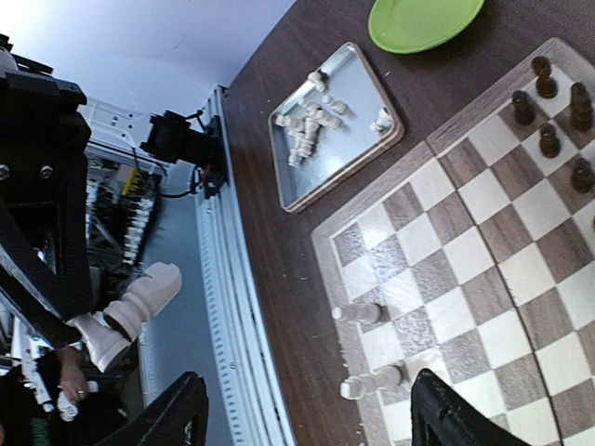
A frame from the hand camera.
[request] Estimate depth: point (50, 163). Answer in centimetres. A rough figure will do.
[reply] approx. 10 centimetres
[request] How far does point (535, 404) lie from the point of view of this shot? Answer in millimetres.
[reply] approx. 130 millimetres
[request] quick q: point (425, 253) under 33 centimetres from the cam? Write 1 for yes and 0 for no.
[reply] 1
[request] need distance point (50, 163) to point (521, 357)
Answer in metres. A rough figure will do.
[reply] approx. 0.27 metres
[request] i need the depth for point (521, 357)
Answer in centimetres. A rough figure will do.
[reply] approx. 15 centimetres
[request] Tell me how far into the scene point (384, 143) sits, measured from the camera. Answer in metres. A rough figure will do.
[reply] approx. 0.29 metres
